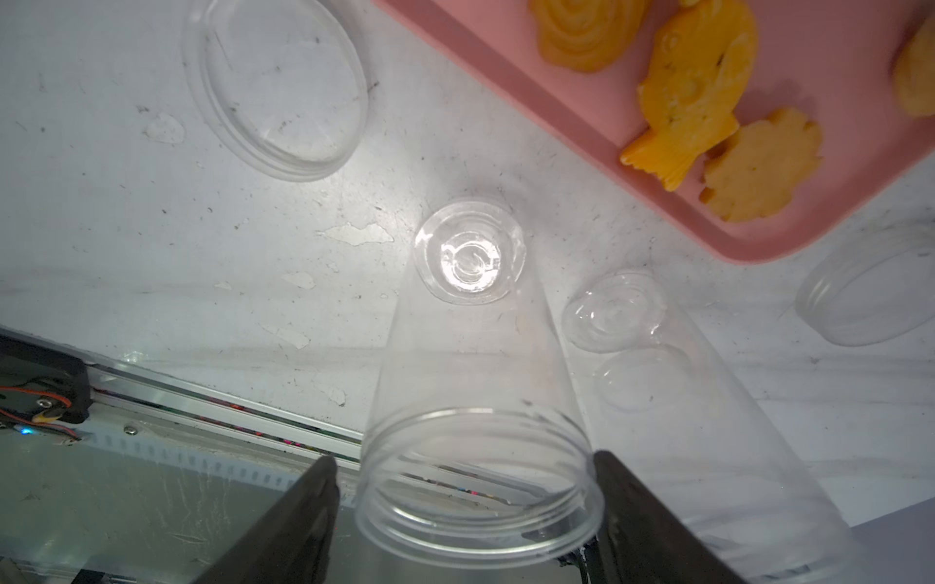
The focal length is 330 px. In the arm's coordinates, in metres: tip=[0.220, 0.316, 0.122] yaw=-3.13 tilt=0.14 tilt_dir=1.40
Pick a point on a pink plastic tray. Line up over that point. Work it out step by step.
Pink plastic tray: at (829, 43)
Where the gripper would land: (469, 276)
Gap right in the image ≈ 0.134 m
Gap up in the image ≈ 0.097 m
Image right, in the arm's axes = (cos(yaw), sin(yaw)) = (cos(-3.13), sin(-3.13)) = (-1.000, -0.012)
Image up, in the arm's axes = (-sin(yaw), cos(yaw)) = (0.012, -1.000)
Move = gap right · image right + gap up · image up = 0.134 · (-1.000, -0.012) + 0.097 · (0.012, -1.000) = (-0.133, -0.099) m
Target = tip + move = (0.220, 0.316) + (-0.133, -0.099) = (0.087, 0.217) m
Distance to move = √((-0.133)² + (-0.099)²) = 0.166 m
Lined up before moving (within 0.02 m)? 0.166 ≥ 0.02, so no
